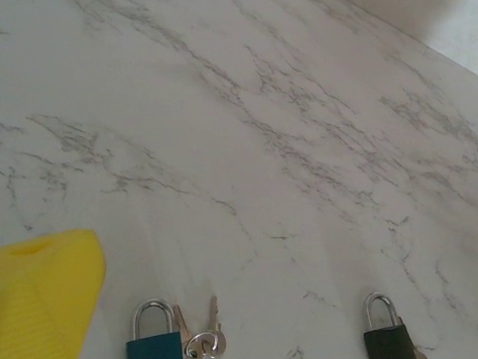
Q: Moving from the dark lock located at [390, 346] to the blue lock located at [155, 349], does the horizontal pixel coordinate increase?
A: no
B: yes
A: A
Q: From which side of the photo should a sideways-moving cover start so that the dark lock located at [390, 346] stays visible longer than the blue lock located at [155, 349], left or right?
A: right
B: left
A: B
